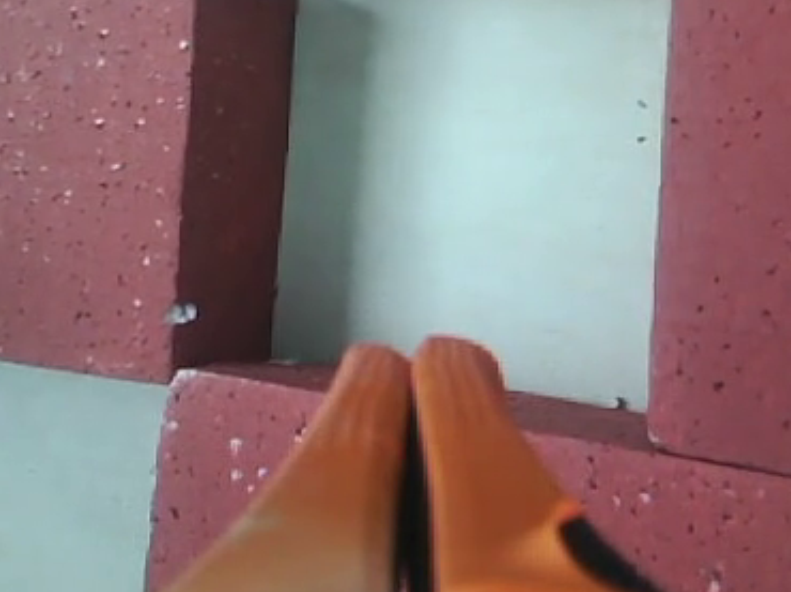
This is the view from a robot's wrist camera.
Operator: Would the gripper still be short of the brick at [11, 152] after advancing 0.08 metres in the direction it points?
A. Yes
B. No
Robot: A
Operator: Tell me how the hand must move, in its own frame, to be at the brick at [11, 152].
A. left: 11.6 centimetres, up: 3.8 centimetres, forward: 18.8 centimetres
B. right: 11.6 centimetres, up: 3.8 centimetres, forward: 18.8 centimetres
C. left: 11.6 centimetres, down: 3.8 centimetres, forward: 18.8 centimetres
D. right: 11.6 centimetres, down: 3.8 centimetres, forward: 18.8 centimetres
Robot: C
